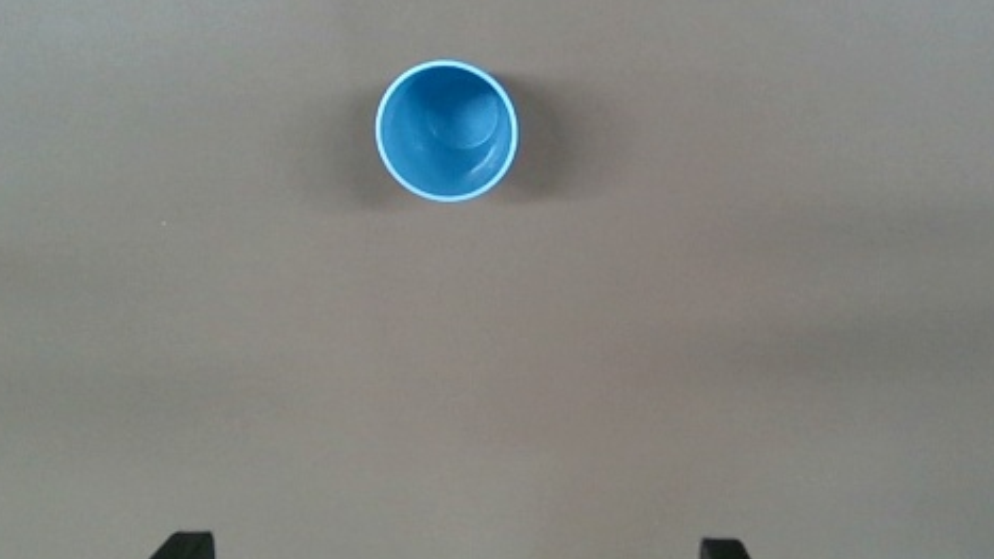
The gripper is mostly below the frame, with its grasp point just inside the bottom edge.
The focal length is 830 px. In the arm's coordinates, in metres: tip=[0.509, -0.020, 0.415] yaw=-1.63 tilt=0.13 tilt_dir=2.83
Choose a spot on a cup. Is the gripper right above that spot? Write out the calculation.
Cup: pixel (444, 115)
Going straight down, the gripper lands at: (516, 196)
Gap right in the picture ≈ -0.047 m
Gap up in the picture ≈ 0.055 m
Picture right, in the arm's axes = (cos(yaw), sin(yaw)) = (cos(-1.63), sin(-1.63)) = (-0.059, -0.998)
Picture up, in the arm's axes = (-sin(yaw), cos(yaw)) = (0.998, -0.059)
Move = gap right × picture right + gap up × picture up = -0.047 × (-0.059, -0.998) + 0.055 × (0.998, -0.059) = (0.058, 0.044) m
Target = tip + move = (0.509, -0.020) + (0.058, 0.044) = (0.567, 0.024) m
Length of the move = √(0.058² + 0.044²) = 0.073 m
Lined up (within 0.02 m)? 0.073 ≥ 0.02, so no
